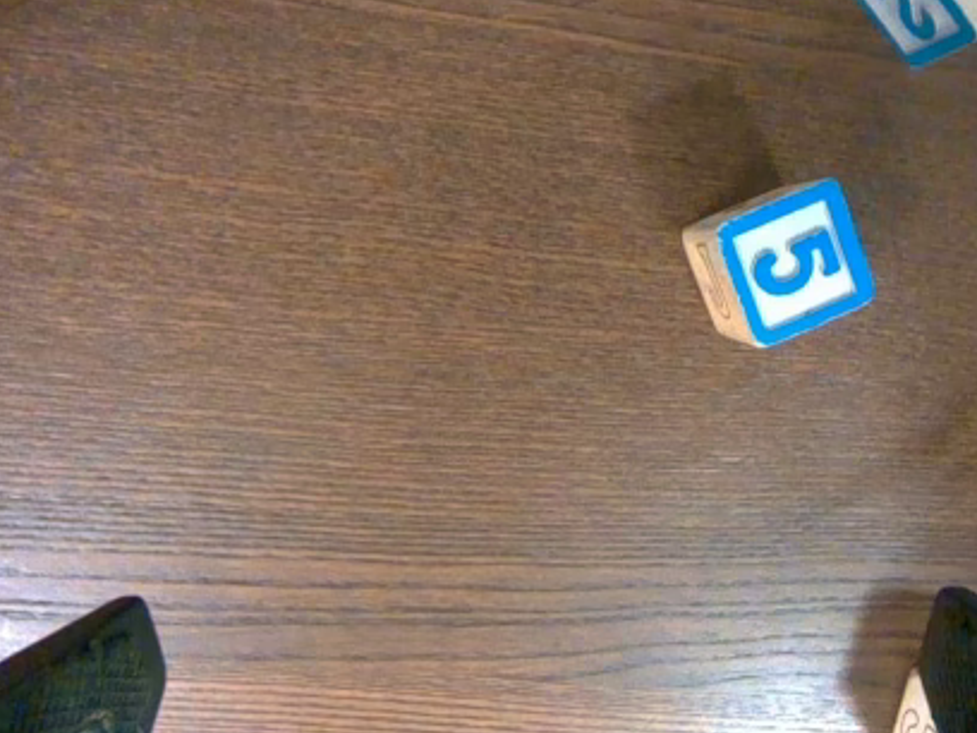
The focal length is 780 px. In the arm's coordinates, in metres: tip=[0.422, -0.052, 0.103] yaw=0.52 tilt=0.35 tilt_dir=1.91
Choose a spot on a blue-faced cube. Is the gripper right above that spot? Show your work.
Blue-faced cube: pixel (777, 252)
Spot straight below the gripper: (516, 442)
Offset right in the image ≈ 0.057 m
Offset up in the image ≈ 0.050 m
Image right, in the arm's axes = (cos(yaw), sin(yaw)) = (cos(0.52), sin(0.52)) = (0.868, 0.497)
Image up, in the arm's axes = (-sin(yaw), cos(yaw)) = (-0.497, 0.868)
Move = offset right × image right + offset up × image up = 0.057 × (0.868, 0.497) + 0.050 × (-0.497, 0.868) = (0.025, 0.072) m
New position = tip + move = (0.422, -0.052) + (0.025, 0.072) = (0.447, 0.020) m
Length of the move = √(0.025² + 0.072²) = 0.076 m
Lined up (within 0.02 m)? 0.076 ≥ 0.02, so no
